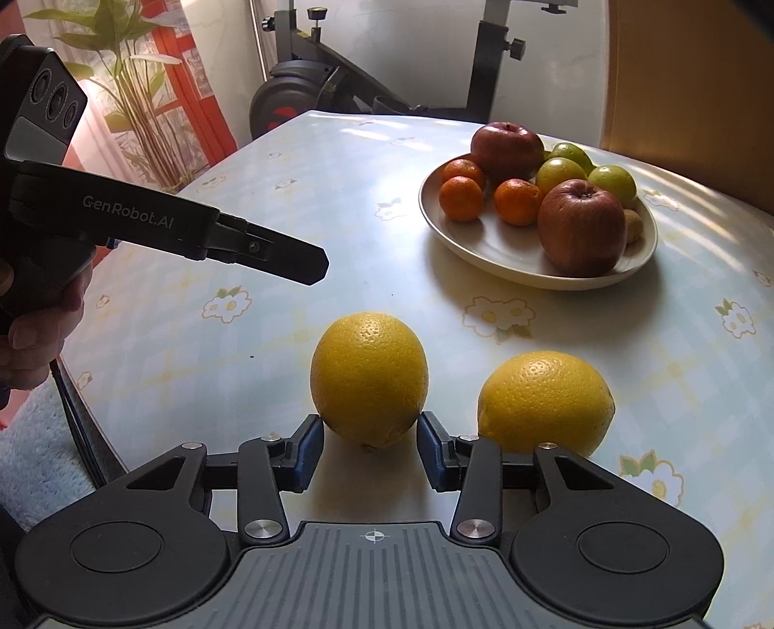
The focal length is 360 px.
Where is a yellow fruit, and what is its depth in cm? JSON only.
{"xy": [369, 363], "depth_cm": 12.6}
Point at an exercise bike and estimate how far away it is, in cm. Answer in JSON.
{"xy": [310, 75], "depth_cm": 81.8}
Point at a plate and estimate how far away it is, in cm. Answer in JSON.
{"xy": [501, 249], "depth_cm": 24.8}
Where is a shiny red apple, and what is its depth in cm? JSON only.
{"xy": [581, 221], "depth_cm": 18.4}
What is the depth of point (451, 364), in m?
0.20
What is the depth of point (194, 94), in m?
0.66
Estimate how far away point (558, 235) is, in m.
0.20
